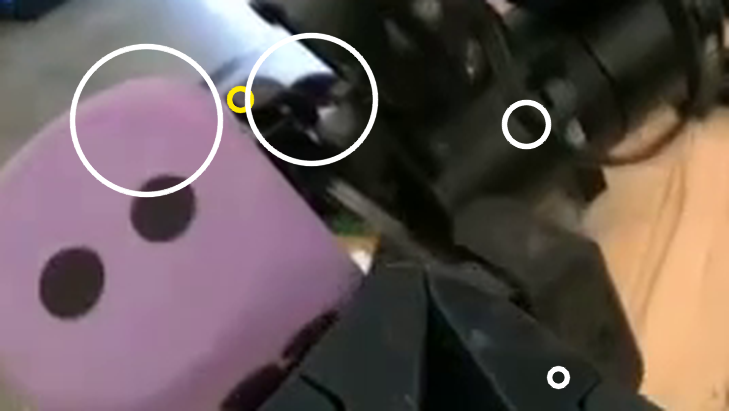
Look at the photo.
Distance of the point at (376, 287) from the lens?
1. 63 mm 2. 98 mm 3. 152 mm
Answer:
2
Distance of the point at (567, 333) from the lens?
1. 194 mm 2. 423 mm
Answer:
1
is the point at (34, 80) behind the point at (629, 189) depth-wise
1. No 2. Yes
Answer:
2
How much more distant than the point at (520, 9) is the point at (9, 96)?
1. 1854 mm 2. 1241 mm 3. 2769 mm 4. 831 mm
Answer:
3
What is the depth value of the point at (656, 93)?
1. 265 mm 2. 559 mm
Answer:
1
